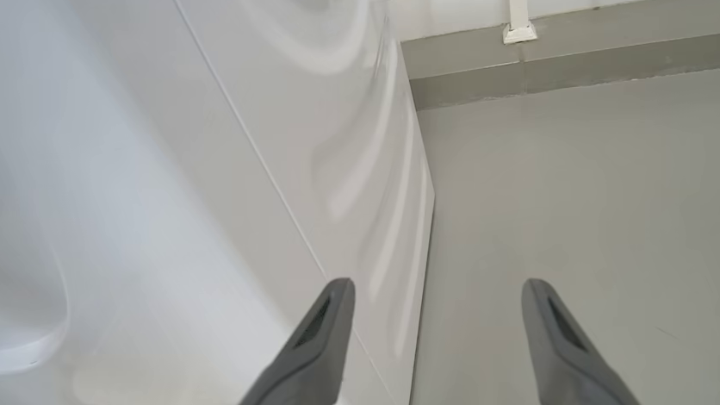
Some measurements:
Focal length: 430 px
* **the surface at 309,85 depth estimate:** 27.5 cm
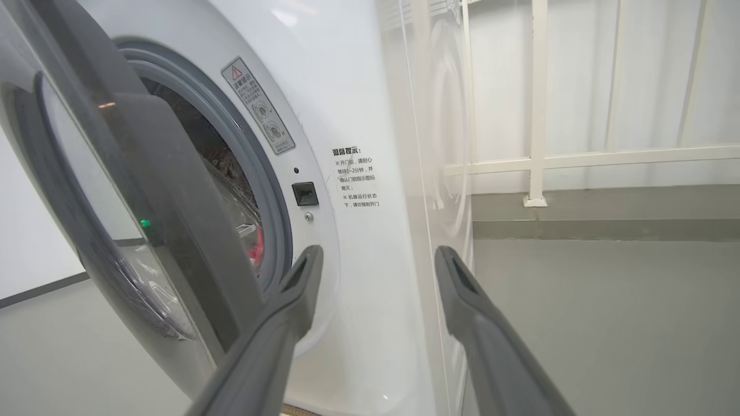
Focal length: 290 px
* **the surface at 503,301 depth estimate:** 67.3 cm
